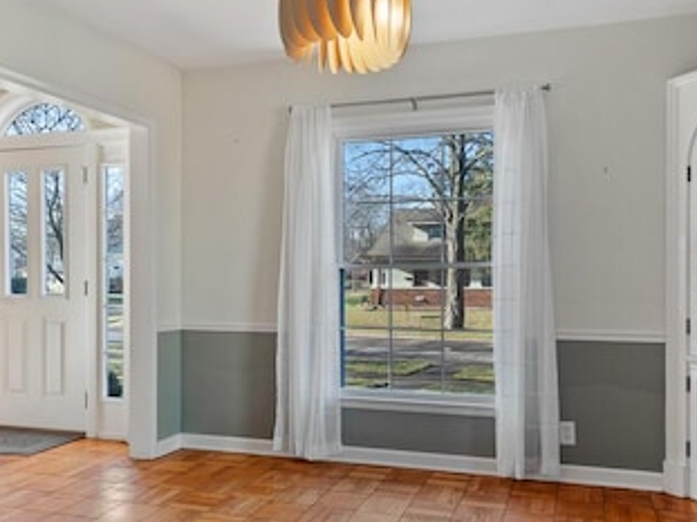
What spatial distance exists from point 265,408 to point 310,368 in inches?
20.0

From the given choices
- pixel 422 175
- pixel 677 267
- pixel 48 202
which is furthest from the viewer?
pixel 48 202

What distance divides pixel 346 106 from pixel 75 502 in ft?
8.83

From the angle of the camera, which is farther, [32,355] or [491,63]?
[32,355]

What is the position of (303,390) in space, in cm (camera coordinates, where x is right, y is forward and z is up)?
(-27, 413, -80)

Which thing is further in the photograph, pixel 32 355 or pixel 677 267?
pixel 32 355

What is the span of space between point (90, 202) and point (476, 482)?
3.18m

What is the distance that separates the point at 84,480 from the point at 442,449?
2070mm

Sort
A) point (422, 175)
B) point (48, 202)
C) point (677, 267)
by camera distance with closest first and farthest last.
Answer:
point (677, 267) < point (422, 175) < point (48, 202)

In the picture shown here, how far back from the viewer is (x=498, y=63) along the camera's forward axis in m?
3.92

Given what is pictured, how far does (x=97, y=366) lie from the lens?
4817mm

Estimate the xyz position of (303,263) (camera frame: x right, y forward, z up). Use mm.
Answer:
(-267, 4140, -18)

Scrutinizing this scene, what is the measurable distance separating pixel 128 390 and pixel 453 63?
9.49 feet

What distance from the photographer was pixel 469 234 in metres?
4.07

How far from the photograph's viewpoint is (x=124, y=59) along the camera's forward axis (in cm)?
407

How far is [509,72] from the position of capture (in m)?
3.90

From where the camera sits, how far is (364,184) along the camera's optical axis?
4.31 meters

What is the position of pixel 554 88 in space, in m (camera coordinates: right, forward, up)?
(1.16, 3.81, 0.97)

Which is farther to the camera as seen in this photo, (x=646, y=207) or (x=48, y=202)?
(x=48, y=202)

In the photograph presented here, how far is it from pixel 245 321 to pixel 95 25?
6.39ft

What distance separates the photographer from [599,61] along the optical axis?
12.2ft

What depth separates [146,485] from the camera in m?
3.76

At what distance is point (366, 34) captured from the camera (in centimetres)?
204
